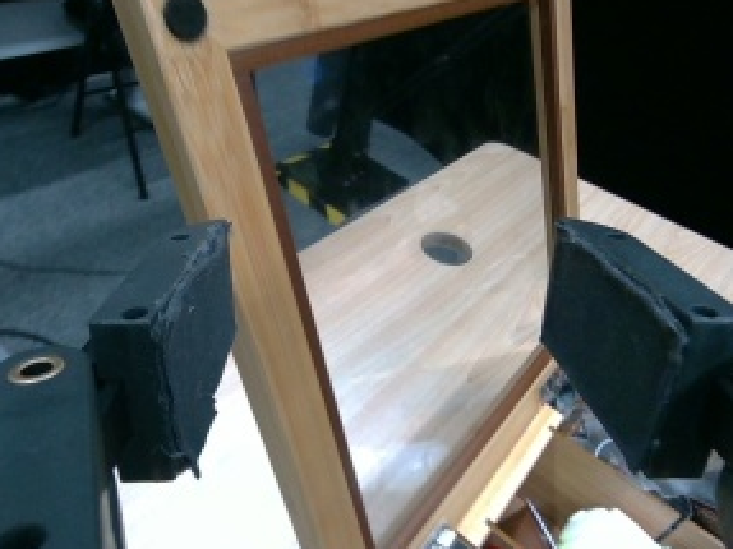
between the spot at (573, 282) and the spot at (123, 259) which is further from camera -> The spot at (123, 259).
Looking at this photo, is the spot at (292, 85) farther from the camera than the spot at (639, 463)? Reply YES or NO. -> YES.
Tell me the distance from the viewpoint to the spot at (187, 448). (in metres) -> 0.080 m.
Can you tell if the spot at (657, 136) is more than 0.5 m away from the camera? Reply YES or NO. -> YES.
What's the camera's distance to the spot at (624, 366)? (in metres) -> 0.085 m.
